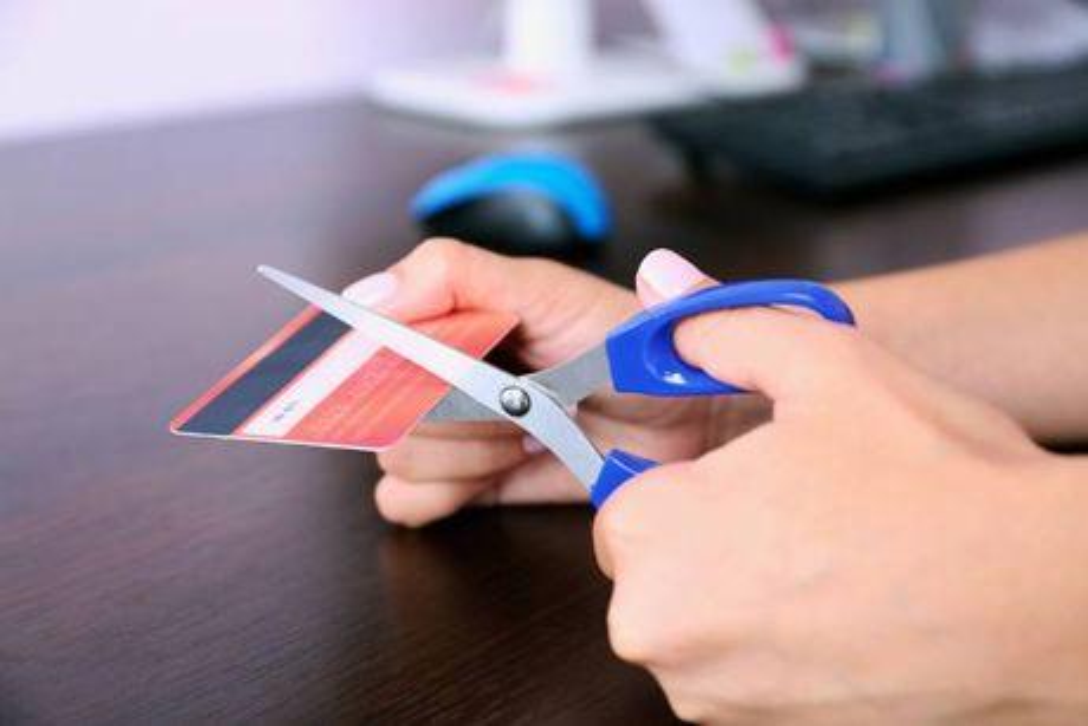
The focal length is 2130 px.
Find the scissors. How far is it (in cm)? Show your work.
Position in the image: (580, 374)
Endpoints: (263, 275), (850, 322)
Apparent size = sqrt((850 - 263)**2 + (322 - 275)**2) = 589 px
Actual size ~ 14.2 cm
Depth = focal length * actual size / apparent size = 2130 * 14.2 / 589 = 51.4 cm
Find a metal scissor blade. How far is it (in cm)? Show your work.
Position in the image: (464, 377)
Endpoints: (263, 266), (601, 457)
Apparent size = sqrt((601 - 263)**2 + (457 - 266)**2) = 388 px
Actual size ~ 9.5 cm
Depth = focal length * actual size / apparent size = 2130 * 9.5 / 388 = 52.2 cm
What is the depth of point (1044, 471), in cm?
45.3
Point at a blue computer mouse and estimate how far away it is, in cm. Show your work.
Position in the image: (516, 204)
Endpoints: (412, 199), (609, 211)
Apparent size = sqrt((609 - 412)**2 + (211 - 199)**2) = 197 px
Actual size ~ 6.8 cm
Depth = focal length * actual size / apparent size = 2130 * 6.8 / 197 = 73.5 cm
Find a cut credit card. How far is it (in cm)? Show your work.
Position in the image: (334, 384)
Endpoints: (171, 424), (516, 322)
Apparent size = sqrt((516 - 171)**2 + (424 - 322)**2) = 360 px
Actual size ~ 8.8 cm
Depth = focal length * actual size / apparent size = 2130 * 8.8 / 360 = 52.1 cm
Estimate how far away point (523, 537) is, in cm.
54.8
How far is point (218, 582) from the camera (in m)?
0.52
